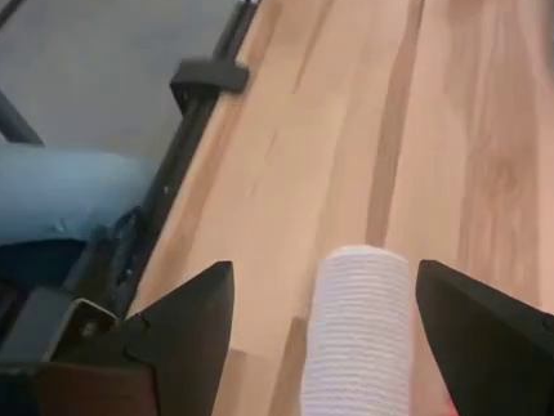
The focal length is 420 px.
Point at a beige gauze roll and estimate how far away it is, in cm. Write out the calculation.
Position in the image: (360, 338)
Edge pixels: (307, 339), (410, 339)
Size in the image = 410 − 307 = 103 px
True size ≈ 5.2 cm
Depth = focal length × true size / size in the image = 420 × 5.2 / 103 = 21.2 cm
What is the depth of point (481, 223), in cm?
26.2
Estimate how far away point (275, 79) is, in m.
0.339
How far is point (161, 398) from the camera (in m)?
0.061
